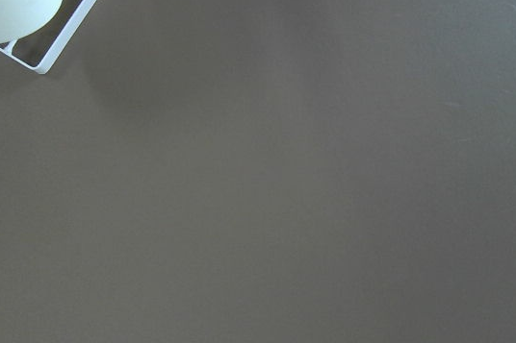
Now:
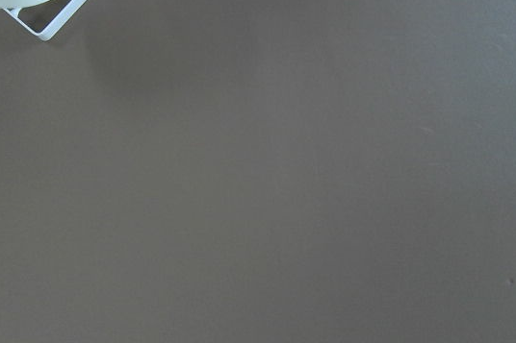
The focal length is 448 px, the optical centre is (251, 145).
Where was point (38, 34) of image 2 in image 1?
[35, 68]
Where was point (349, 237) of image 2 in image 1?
[388, 230]
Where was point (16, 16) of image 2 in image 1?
[10, 54]
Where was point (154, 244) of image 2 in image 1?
[185, 267]
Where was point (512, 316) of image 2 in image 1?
out of view
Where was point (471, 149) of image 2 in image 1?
[501, 118]
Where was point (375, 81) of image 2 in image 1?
[389, 62]
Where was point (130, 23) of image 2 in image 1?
[126, 42]
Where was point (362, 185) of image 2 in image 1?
[393, 174]
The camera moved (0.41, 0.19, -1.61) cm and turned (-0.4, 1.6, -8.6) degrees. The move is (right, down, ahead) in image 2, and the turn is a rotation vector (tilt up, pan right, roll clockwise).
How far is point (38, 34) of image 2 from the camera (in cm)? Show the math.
In image 1: (35, 68)
Lens distortion: small
Without the rotation = (35, 68) rotated by (0.4, -1.6, 8.6) degrees = (34, 31)
Parallax in x = 34 - 38 = -4 px, too small to triangulate
Estimated depth ≈ 32.7 cm
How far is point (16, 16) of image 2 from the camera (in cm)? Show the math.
In image 1: (10, 54)
Lens distortion: small
Without the rotation = (10, 54) rotated by (0.4, -1.6, 8.6) degrees = (10, 13)
Parallax in x = 10 - 16 = -6 px, too small to triangulate
Estimated depth ≈ 32.7 cm
